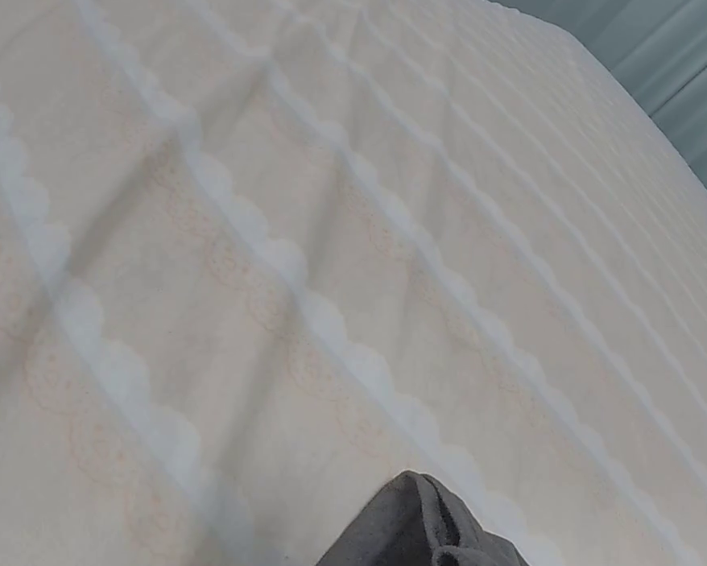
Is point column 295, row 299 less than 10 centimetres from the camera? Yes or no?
No
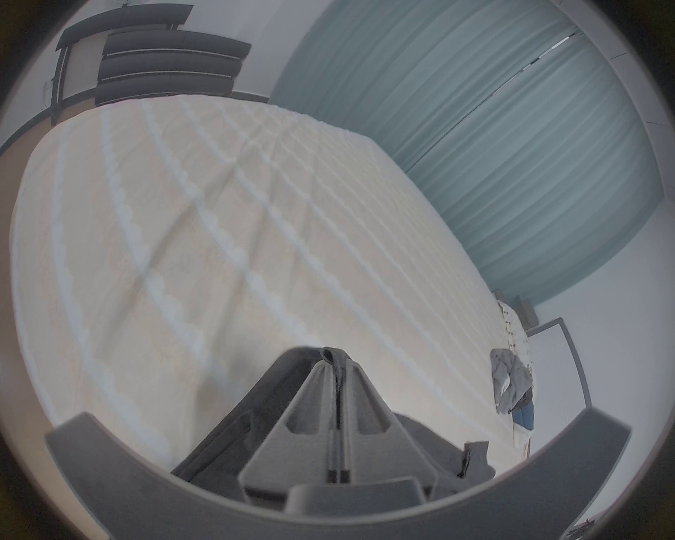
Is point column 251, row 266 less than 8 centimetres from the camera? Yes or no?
No
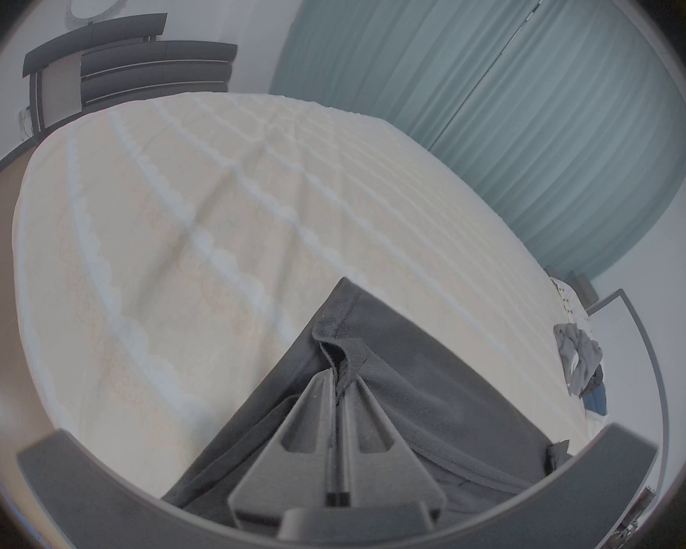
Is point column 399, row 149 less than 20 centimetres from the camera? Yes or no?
No
